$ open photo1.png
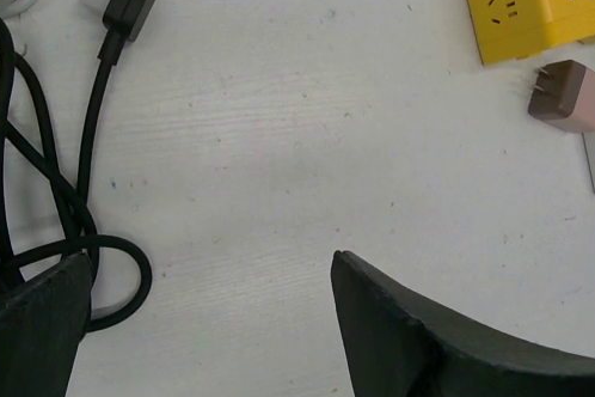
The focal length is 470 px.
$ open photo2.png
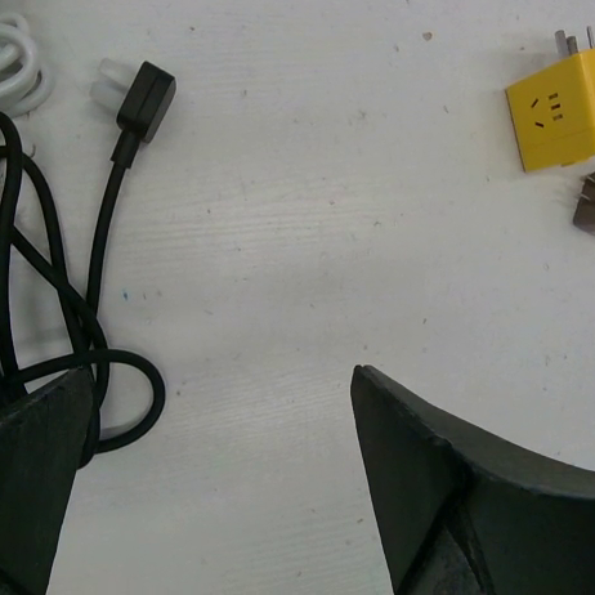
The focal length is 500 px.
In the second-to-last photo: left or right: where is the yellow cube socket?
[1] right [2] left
1
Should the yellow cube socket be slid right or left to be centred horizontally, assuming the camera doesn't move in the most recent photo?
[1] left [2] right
1
